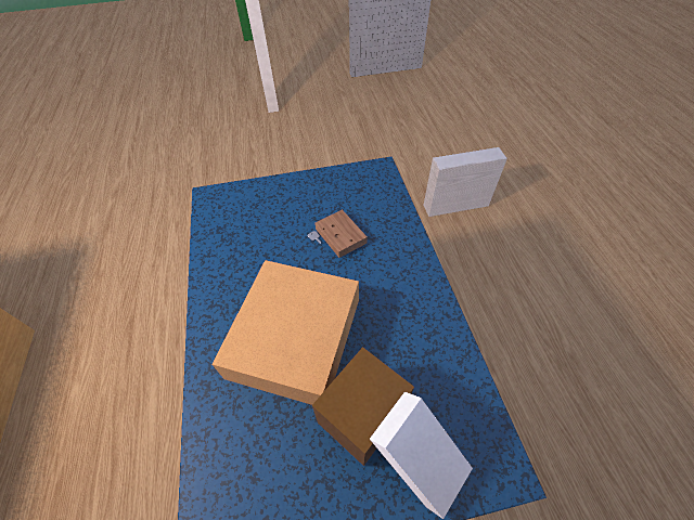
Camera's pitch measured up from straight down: 37°
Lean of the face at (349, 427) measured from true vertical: 90°
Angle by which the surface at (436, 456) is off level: 45°
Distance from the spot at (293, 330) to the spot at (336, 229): 305 millimeters
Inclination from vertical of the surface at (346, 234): 89°
